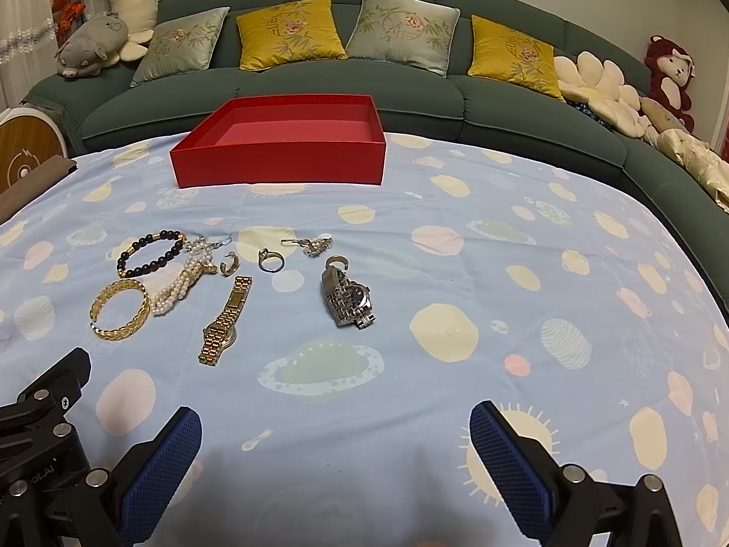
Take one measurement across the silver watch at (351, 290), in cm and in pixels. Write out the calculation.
Physical size: about 2.9 cm
Opposite edges: (326, 299), (365, 286)
Apparent size = sqrt((365 - 326)^2 + (299 - 286)^2) = 41 px
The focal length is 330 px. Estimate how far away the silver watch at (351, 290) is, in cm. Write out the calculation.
Depth = focal length * physical size / apparent size = 330 * 2.9 / 41 = 23.3 cm
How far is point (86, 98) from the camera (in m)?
0.856
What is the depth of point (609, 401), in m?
0.169
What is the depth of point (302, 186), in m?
0.335
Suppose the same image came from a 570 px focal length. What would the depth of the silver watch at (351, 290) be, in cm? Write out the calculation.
Depth = focal length * physical size / apparent size = 570 * 2.9 / 41 = 40.3 cm
